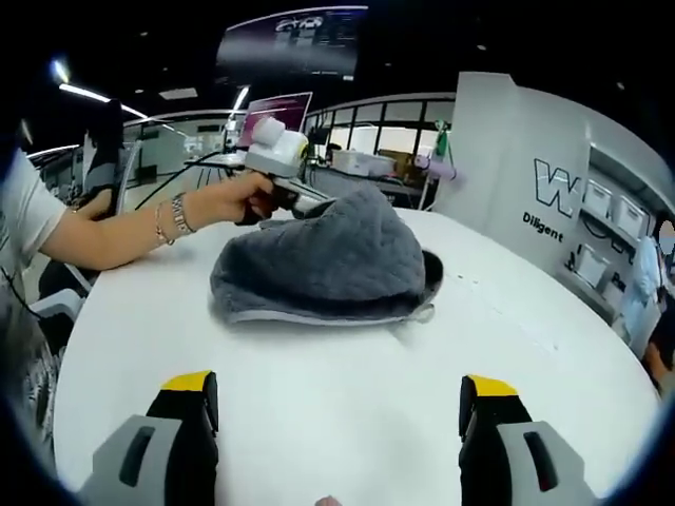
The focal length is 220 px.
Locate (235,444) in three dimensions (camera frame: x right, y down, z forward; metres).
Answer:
(-0.065, 0.109, 0.096)

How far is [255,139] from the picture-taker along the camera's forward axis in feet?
0.730

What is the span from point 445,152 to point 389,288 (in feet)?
7.861

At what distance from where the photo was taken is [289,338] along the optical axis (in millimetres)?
191

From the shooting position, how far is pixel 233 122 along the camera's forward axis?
457.4 centimetres

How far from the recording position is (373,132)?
3839 millimetres

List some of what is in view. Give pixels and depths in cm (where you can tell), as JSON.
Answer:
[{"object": "white round table", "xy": [348, 412], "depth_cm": 13.6}, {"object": "dark grey towel", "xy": [328, 264], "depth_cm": 19.3}, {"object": "bracelet", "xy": [159, 230]}]

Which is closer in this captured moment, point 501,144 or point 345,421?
point 345,421

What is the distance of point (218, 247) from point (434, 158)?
2278 millimetres

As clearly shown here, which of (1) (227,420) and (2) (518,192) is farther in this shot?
(2) (518,192)

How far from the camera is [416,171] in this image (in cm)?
235.8

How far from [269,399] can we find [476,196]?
2.691 metres

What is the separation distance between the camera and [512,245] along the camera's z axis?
1.917 metres

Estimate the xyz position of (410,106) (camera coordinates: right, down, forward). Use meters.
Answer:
(1.280, -2.943, 3.062)

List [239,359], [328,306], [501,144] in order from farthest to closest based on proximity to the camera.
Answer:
1. [501,144]
2. [328,306]
3. [239,359]

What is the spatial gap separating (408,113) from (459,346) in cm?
427.0

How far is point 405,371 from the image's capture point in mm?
178

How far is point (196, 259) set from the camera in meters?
0.277
